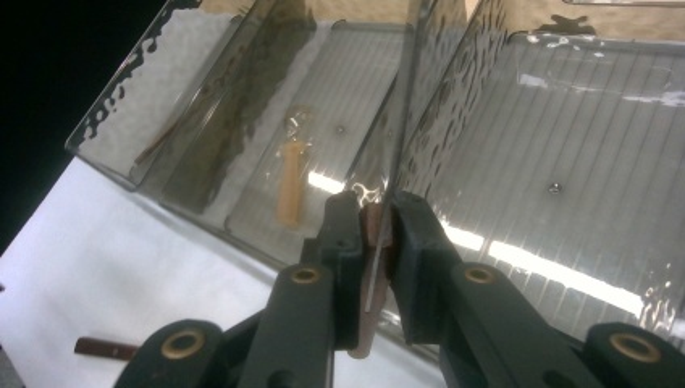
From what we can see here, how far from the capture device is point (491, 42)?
0.877 feet

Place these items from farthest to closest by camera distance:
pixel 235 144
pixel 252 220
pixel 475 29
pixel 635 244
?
pixel 235 144 > pixel 252 220 > pixel 475 29 > pixel 635 244

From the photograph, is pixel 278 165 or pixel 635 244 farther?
pixel 278 165

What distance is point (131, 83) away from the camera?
15.85 inches

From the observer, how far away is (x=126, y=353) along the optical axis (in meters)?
0.32

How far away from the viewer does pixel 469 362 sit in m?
0.06

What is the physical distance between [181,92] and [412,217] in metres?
0.45

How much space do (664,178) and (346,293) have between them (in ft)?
0.79

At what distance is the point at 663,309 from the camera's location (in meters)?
0.19

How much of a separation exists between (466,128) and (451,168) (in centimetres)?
3.6

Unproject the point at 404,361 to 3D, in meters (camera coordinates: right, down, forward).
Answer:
(0.041, 0.110, 0.231)

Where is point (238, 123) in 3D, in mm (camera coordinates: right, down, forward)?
(-104, -70, 351)

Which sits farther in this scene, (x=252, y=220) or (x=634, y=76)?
(x=252, y=220)

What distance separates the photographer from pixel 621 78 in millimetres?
245

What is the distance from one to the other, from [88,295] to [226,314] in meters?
0.20

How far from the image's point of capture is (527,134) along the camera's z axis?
0.836 ft

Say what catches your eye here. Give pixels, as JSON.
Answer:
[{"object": "knife", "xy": [365, 325]}]

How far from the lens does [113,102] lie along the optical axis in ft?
1.29
